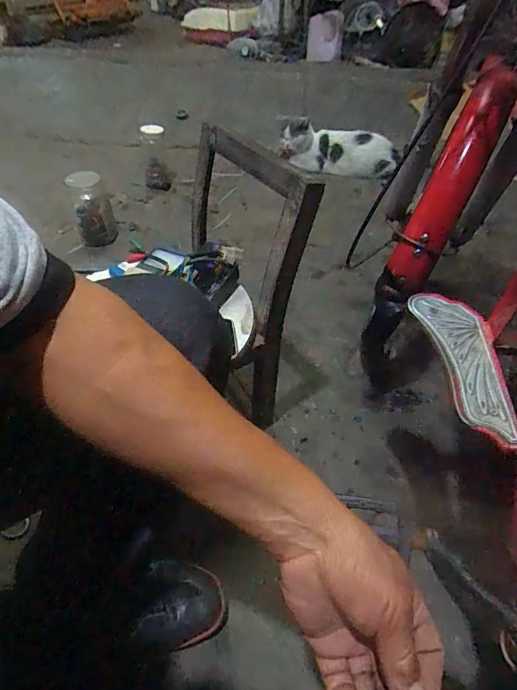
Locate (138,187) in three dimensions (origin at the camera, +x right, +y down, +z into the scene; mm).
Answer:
(-386, -506, 1355)

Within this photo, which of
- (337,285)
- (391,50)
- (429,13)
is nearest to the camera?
(337,285)

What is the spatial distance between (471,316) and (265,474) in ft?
0.997

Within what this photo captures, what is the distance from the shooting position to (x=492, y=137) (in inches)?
21.17

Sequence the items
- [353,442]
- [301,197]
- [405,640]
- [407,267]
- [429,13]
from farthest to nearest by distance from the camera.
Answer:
[429,13], [353,442], [407,267], [301,197], [405,640]

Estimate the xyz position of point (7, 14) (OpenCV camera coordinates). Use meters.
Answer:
(-1.141, -1.502, 1.954)

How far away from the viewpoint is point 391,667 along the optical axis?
23.1 cm

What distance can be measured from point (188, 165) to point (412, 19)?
1117mm

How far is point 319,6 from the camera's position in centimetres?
194.0

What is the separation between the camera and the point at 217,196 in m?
1.391

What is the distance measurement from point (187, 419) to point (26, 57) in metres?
2.316

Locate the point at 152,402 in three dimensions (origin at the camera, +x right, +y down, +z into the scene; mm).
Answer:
(-62, 34, 243)

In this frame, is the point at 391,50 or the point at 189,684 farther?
the point at 391,50

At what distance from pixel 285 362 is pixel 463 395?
0.502m

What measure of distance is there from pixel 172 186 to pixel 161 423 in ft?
4.327

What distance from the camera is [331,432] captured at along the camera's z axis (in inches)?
27.69

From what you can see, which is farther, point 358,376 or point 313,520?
point 358,376

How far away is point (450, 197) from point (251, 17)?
2280 millimetres

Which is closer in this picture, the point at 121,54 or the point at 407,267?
the point at 407,267

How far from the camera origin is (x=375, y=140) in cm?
129.7

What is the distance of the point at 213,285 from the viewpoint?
0.604 m

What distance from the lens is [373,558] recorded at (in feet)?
0.798

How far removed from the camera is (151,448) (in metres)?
0.248
